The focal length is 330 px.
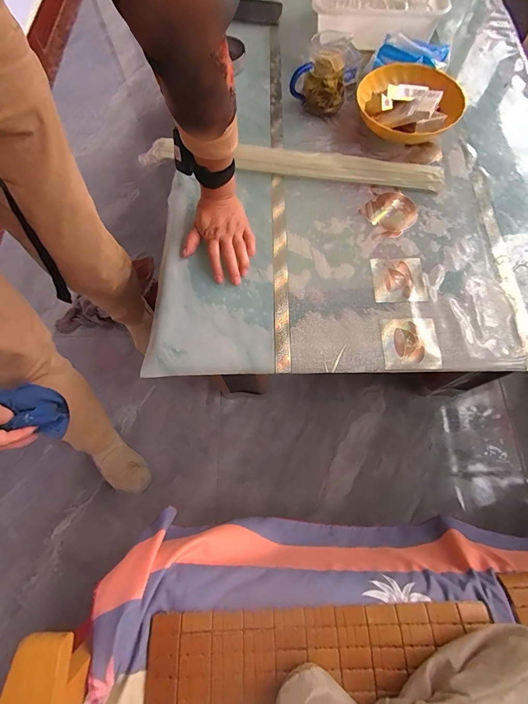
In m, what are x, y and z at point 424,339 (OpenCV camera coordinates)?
(0.244, -0.019, 0.497)

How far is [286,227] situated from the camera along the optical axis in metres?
0.57

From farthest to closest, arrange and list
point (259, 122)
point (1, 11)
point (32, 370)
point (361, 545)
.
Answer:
point (259, 122), point (361, 545), point (32, 370), point (1, 11)

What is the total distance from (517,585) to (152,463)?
783mm

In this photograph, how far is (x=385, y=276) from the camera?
0.54 metres

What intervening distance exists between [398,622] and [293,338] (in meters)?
0.41

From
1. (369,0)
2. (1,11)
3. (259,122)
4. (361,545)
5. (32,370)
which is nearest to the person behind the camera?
(1,11)

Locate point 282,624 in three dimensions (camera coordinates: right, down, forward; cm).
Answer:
(2.5, 36.4, 43.5)

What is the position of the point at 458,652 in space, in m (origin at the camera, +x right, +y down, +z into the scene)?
(0.236, 0.365, 0.397)

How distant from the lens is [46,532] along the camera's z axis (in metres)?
0.82

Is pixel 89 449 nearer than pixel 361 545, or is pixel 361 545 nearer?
pixel 361 545

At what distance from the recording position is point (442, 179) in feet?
1.94

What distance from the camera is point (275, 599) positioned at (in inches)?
17.68

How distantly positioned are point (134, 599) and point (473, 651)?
16.74 inches

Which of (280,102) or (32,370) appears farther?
(280,102)

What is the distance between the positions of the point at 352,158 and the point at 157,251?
2.702ft

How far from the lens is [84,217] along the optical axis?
52.6cm

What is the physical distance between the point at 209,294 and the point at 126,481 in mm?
520

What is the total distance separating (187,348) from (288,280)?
0.20m

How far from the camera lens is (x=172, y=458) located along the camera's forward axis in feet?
2.91

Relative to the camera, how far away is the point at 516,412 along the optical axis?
3.137 feet

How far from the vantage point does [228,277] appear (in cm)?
53.8

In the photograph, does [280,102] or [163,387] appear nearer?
[280,102]
